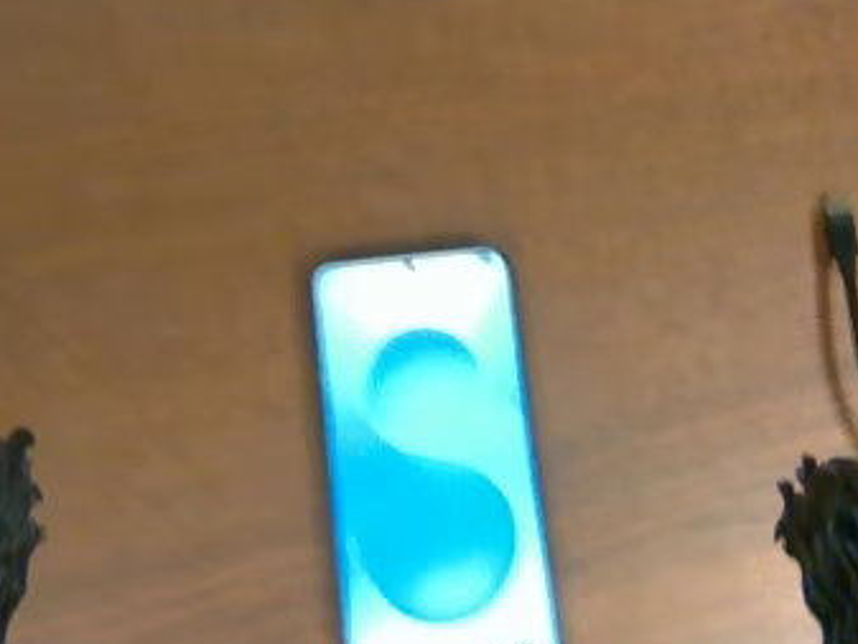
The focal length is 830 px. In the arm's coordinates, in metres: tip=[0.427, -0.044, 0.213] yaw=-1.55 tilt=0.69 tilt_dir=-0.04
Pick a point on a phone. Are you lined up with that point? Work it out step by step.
Phone: pixel (429, 451)
Spot straight below the gripper: (395, 431)
Gap right in the picture ~ 0.012 m
Gap up in the picture ~ -0.007 m
Picture right, in the arm's axes = (cos(yaw), sin(yaw)) = (cos(-1.55), sin(-1.55)) = (0.021, -1.000)
Picture up, in the arm's axes = (-sin(yaw), cos(yaw)) = (1.000, 0.021)
Move = gap right * picture right + gap up * picture up = 0.012 * (0.021, -1.000) + (-0.007) * (1.000, 0.021) = (-0.007, -0.012) m
Target = tip + move = (0.427, -0.044) + (-0.007, -0.012) = (0.420, -0.056) m
Distance to move = sqrt((-0.007)**2 + (-0.012)**2) = 0.014 m
Lined up (within 0.02 m)? 0.014 < 0.02, so yes
